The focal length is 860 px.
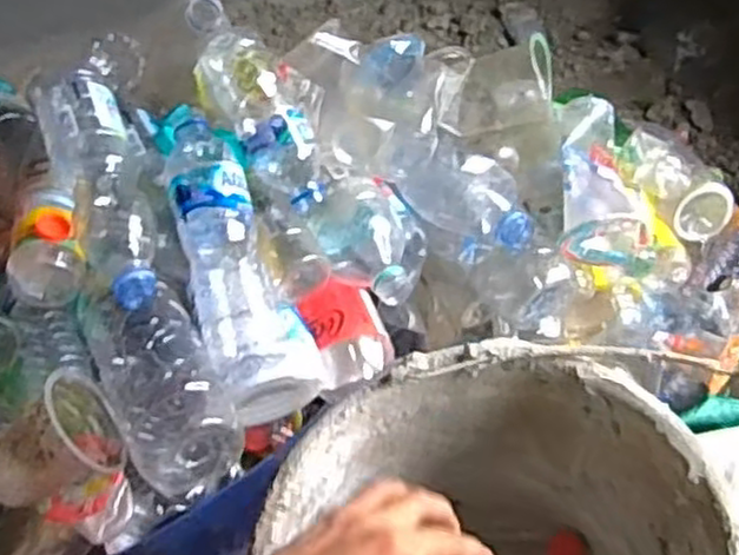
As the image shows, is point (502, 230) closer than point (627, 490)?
No

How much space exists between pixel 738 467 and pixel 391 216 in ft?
1.56

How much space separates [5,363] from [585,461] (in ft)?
1.55

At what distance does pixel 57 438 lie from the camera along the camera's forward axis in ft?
2.02

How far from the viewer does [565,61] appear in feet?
5.30

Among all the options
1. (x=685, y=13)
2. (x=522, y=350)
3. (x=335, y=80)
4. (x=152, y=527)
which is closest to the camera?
(x=522, y=350)

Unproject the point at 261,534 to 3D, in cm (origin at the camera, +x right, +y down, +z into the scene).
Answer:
(-6.5, 15.4, 51.3)

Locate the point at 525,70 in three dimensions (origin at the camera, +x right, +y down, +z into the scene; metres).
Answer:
(0.155, -0.207, 0.857)

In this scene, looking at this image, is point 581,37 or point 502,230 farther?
point 581,37

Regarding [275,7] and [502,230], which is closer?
[502,230]

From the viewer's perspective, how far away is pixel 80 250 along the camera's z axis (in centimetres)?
70.6

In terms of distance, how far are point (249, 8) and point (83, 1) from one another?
0.31m

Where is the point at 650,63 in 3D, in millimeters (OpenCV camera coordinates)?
(517, -396, 1590)

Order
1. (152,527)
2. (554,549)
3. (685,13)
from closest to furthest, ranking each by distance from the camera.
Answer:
(554,549) → (152,527) → (685,13)

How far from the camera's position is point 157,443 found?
2.160 ft

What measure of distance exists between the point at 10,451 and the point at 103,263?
17.3 centimetres

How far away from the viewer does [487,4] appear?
1753 mm

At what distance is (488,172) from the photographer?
0.82 m

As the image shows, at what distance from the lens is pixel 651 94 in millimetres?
1557

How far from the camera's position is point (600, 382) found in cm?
53.4

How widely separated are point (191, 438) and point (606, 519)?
302mm

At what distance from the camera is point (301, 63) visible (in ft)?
2.63

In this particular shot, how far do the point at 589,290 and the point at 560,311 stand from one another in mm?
49
